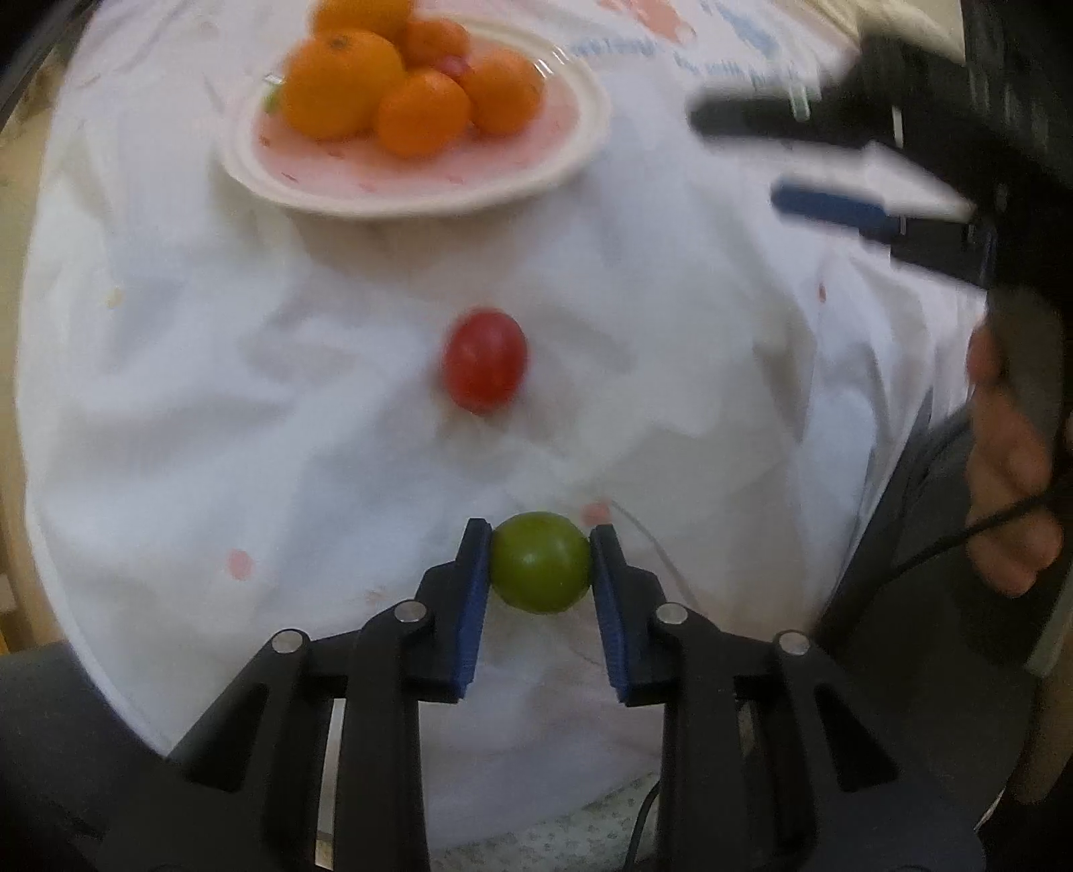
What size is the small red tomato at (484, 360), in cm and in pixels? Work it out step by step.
Actual size ≈ 3.8 cm
Endpoints: (463, 409), (506, 314)
Size in the image = √((506 − 463)² + (409 − 314)²) = 104 px
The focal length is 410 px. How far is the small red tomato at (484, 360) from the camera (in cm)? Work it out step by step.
Depth = focal length × actual size ÷ size in the image = 410 × 3.8 ÷ 104 = 15.0 cm
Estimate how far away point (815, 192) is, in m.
0.125
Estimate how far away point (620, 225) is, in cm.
18.0
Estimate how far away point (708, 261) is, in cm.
18.3
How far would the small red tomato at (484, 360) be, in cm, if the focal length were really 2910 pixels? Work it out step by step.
Depth = focal length × actual size ÷ size in the image = 2910 × 3.8 ÷ 104 = 106.3 cm
